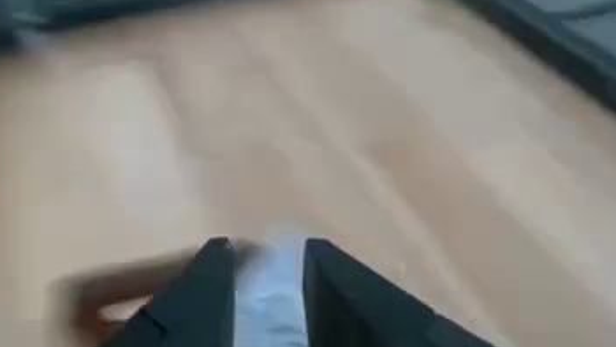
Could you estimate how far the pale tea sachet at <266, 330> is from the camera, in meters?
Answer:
0.17 meters
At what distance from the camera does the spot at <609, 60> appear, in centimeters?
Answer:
37 centimeters
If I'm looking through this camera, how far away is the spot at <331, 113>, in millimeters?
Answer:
347 millimeters
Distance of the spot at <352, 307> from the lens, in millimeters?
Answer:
83 millimeters
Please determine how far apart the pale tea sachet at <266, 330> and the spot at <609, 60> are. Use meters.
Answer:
0.30 meters
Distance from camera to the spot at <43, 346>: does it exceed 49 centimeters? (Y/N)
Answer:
N
